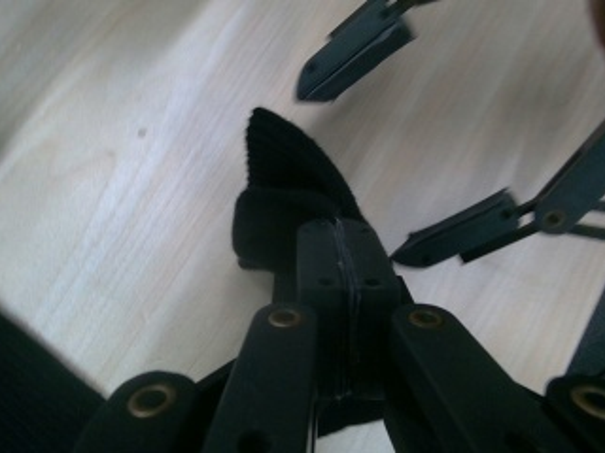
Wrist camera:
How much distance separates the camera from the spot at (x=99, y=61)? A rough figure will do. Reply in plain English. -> Measured from the camera, the spot at (x=99, y=61) is 0.16 m away.
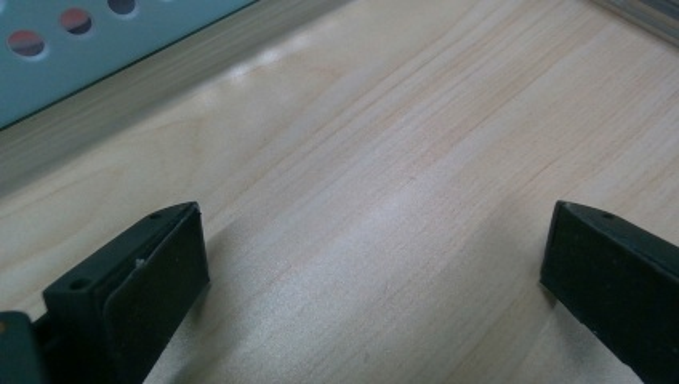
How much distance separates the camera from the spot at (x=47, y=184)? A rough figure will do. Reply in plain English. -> Measured from the camera, the spot at (x=47, y=184) is 0.11 m away.
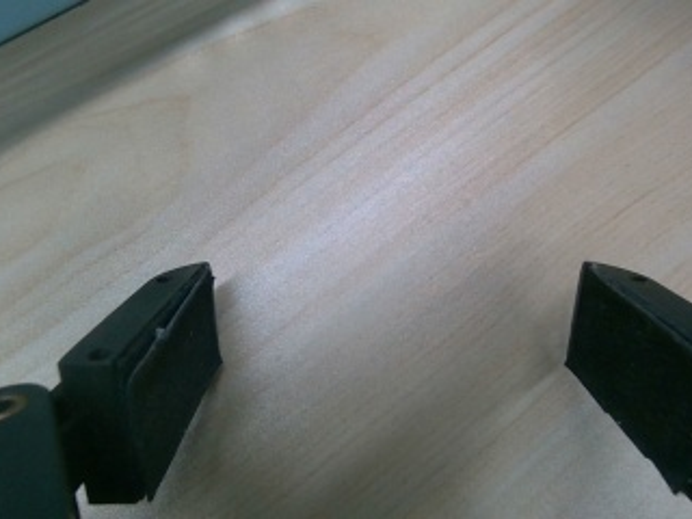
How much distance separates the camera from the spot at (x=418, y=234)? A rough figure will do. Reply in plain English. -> Measured from the camera, the spot at (x=418, y=234) is 0.11 m away.
